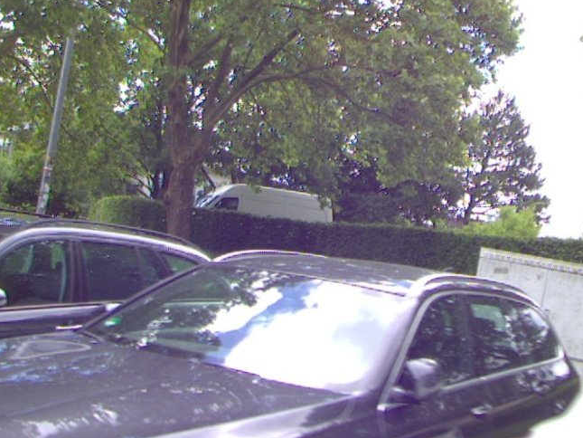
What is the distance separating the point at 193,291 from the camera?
4.55 metres

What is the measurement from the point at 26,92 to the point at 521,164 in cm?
3079

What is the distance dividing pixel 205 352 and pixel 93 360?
57.9 inches

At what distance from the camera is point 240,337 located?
16.5ft

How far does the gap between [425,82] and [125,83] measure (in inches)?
866

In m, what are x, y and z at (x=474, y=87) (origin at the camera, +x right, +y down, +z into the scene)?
(3.74, -2.55, 18.04)

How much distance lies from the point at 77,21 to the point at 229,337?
5925 millimetres

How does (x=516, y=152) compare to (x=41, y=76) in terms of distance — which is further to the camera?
(x=516, y=152)

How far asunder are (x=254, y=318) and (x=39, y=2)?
4.28m

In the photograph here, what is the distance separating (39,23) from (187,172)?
14.1m

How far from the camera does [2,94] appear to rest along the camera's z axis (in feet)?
114

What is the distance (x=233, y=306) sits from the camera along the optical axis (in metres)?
4.95

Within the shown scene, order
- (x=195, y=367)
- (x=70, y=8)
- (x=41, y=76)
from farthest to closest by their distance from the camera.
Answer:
(x=41, y=76) → (x=70, y=8) → (x=195, y=367)

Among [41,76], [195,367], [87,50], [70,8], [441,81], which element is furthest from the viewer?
[41,76]

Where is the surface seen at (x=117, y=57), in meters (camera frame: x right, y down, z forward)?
(-6.31, -5.60, 32.95)

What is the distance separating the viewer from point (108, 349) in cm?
395

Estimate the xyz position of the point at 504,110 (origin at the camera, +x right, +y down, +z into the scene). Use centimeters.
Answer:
(1235, -599, 5142)

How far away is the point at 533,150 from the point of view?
49573 mm

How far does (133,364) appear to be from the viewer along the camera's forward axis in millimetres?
3509

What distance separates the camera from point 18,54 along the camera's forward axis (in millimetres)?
33869

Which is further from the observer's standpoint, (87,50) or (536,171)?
(536,171)

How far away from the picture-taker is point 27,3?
8008 mm
